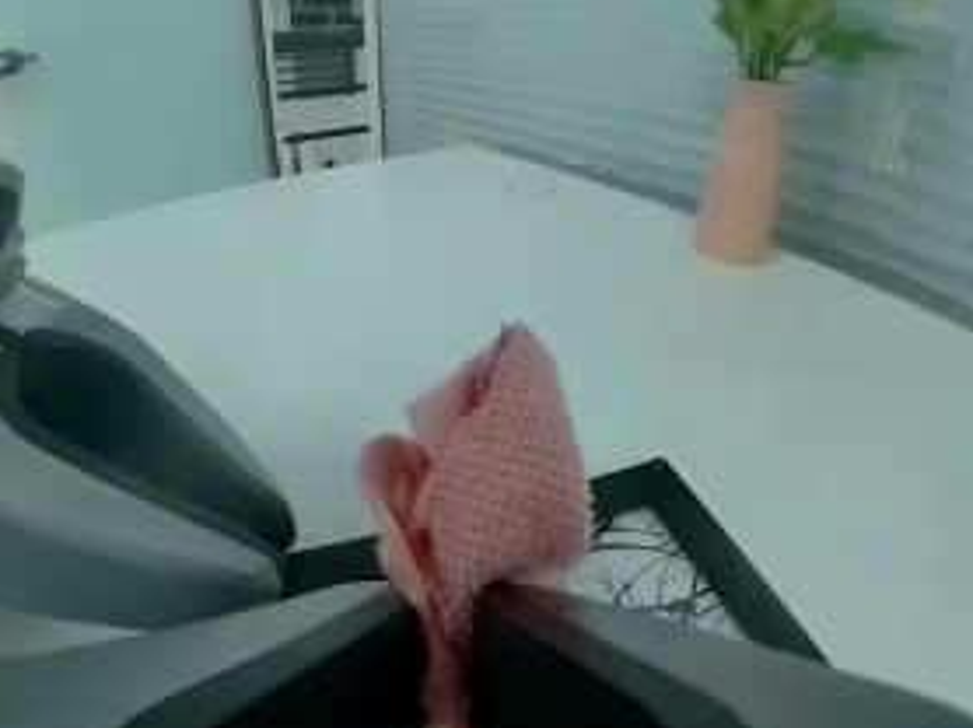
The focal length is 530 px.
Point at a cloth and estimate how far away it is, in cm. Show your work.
Location: (488, 498)
Endpoints: (386, 573), (589, 535)
Span in pixels = sqrt((589 - 386)^2 + (573 - 535)^2) = 207 px
Physical span ≈ 4.3 cm
Depth = focal length * physical span / span in pixels = 530 * 4.3 / 207 = 11.0 cm
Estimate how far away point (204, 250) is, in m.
0.39
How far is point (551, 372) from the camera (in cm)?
11.5
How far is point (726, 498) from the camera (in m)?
0.18
